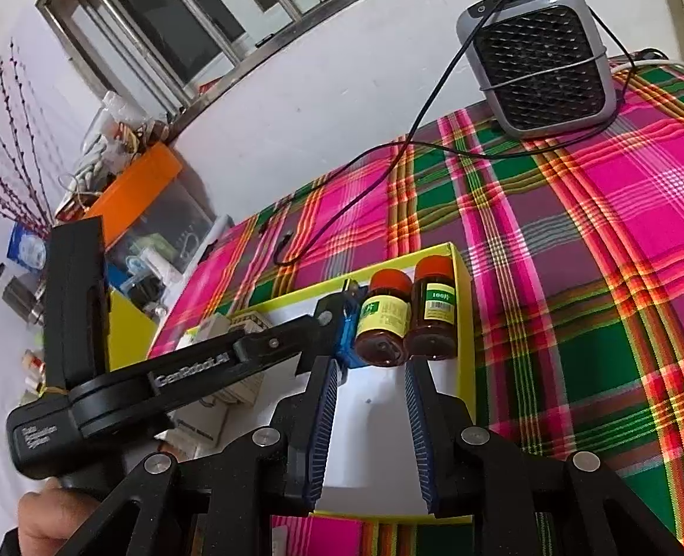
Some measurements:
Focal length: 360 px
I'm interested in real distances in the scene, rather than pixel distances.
As the crow flies, point 574,88 to point 651,71 is 0.165 m.
Point 229,440 sits 0.251 m from the camera.
The distance from the camera to point 242,448 comes out to 0.077 m.
The distance from the camera to point 574,88 comes out to 0.218 m.
